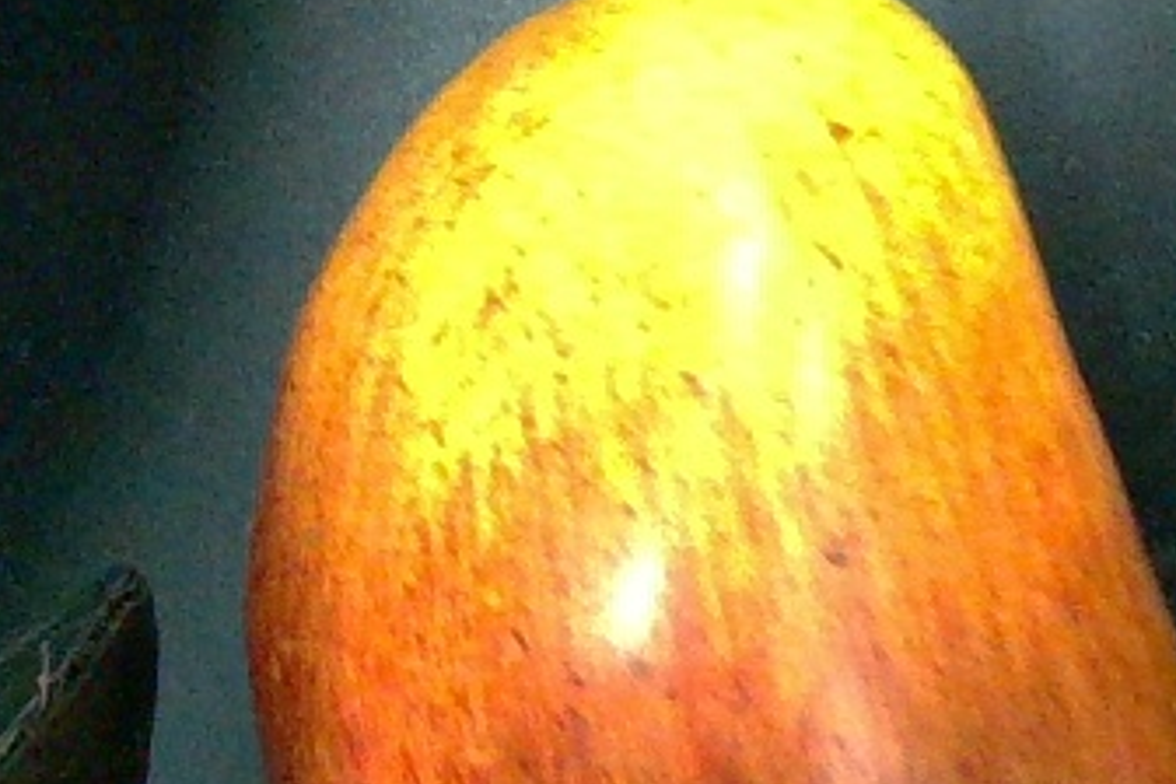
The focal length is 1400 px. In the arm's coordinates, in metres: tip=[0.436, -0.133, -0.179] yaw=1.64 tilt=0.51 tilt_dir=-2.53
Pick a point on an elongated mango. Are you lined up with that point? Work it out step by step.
Elongated mango: at (722, 509)
Spot straight below the gripper: (722, 630)
Offset right in the image ≈ 0.005 m
Offset up in the image ≈ 0.015 m
Image right, in the arm's axes = (cos(yaw), sin(yaw)) = (cos(1.64), sin(1.64)) = (-0.069, 0.998)
Image up, in the arm's axes = (-sin(yaw), cos(yaw)) = (-0.998, -0.069)
Move = offset right · image right + offset up · image up = 0.005 · (-0.069, 0.998) + 0.015 · (-0.998, -0.069) = (-0.015, 0.004) m
New position = tip + move = (0.436, -0.133) + (-0.015, 0.004) = (0.421, -0.129) m
Distance to move = √((-0.015)² + 0.004²) = 0.016 m
Lined up (within 0.02 m)? 0.016 < 0.02, so yes
